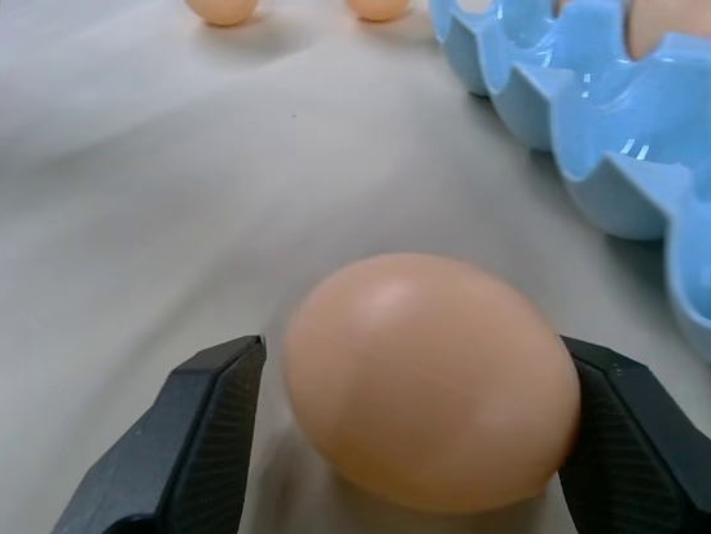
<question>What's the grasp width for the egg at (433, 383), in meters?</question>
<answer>Close to 0.045 m.</answer>
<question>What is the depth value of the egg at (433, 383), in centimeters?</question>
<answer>7.1 cm.</answer>
